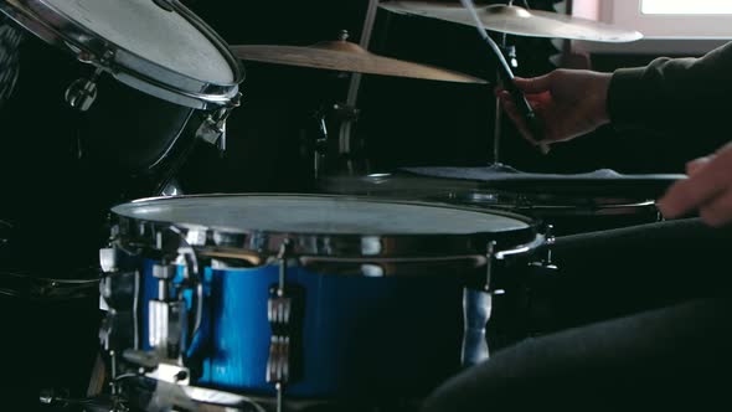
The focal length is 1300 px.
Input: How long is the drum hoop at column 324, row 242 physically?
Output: Maybe 13.5 inches.
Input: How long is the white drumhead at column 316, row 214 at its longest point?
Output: Somewhere around 15.7 inches.
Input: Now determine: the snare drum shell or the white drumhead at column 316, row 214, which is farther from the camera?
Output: The white drumhead is the farther one.
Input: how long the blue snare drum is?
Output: Probably 13.2 inches.
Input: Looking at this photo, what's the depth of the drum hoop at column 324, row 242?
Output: The depth is 41.4 inches.
